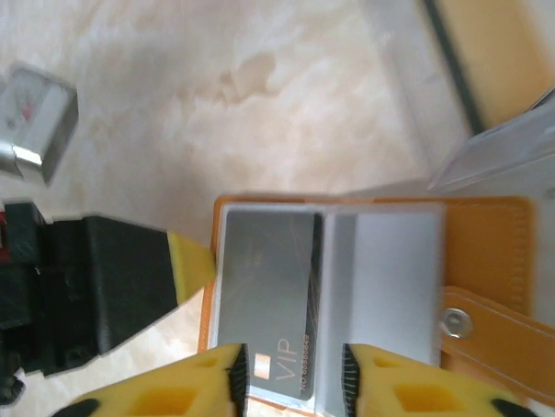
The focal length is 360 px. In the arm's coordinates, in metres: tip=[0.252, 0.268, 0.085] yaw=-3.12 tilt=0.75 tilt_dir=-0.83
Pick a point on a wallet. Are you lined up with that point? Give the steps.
Wallet: at (509, 350)
Going straight down, the gripper lands at: (377, 323)
Offset right in the picture: about 0.047 m
Offset up in the picture: about -0.004 m
Picture right, in the arm's axes = (cos(yaw), sin(yaw)) = (cos(-3.12), sin(-3.12)) = (-1.000, -0.022)
Picture up, in the arm's axes = (-sin(yaw), cos(yaw)) = (0.022, -1.000)
Move = offset right * picture right + offset up * picture up = 0.047 * (-1.000, -0.022) + (-0.004) * (0.022, -1.000) = (-0.047, 0.003) m
Goal = tip + move = (0.252, 0.268) + (-0.047, 0.003) = (0.205, 0.271) m
Distance to move = sqrt((-0.047)^2 + 0.003^2) = 0.047 m
Lined up (within 0.02 m)? 0.047 >= 0.02, so no
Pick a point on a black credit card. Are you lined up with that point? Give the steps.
Black credit card: at (270, 273)
Going straight down, the gripper lands at: (377, 323)
Offset right in the picture: about -0.056 m
Offset up in the picture: about 0.018 m
Picture right, in the arm's axes = (cos(yaw), sin(yaw)) = (cos(-3.12), sin(-3.12)) = (-1.000, -0.022)
Picture up, in the arm's axes = (-sin(yaw), cos(yaw)) = (0.022, -1.000)
Move = offset right * picture right + offset up * picture up = -0.056 * (-1.000, -0.022) + 0.018 * (0.022, -1.000) = (0.056, -0.017) m
Goal = tip + move = (0.252, 0.268) + (0.056, -0.017) = (0.308, 0.251) m
Distance to move = sqrt(0.056^2 + (-0.017)^2) = 0.059 m
Lined up (within 0.02 m)? 0.059 >= 0.02, so no
